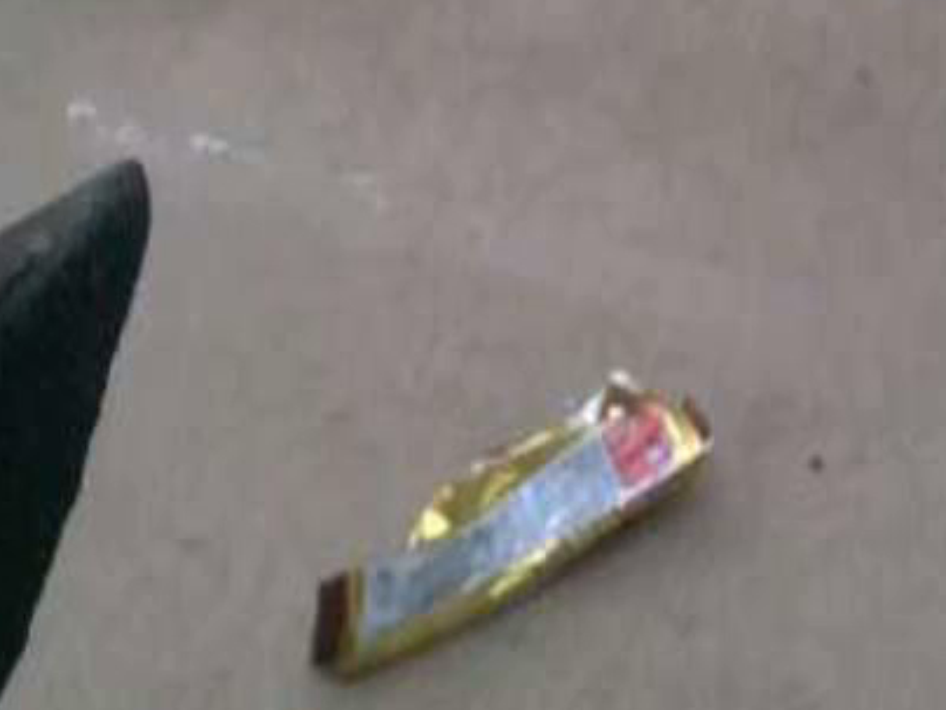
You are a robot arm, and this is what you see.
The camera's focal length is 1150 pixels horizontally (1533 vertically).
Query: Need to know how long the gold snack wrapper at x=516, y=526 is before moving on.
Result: 192 mm
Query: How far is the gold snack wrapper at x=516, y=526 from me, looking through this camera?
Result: 497 mm
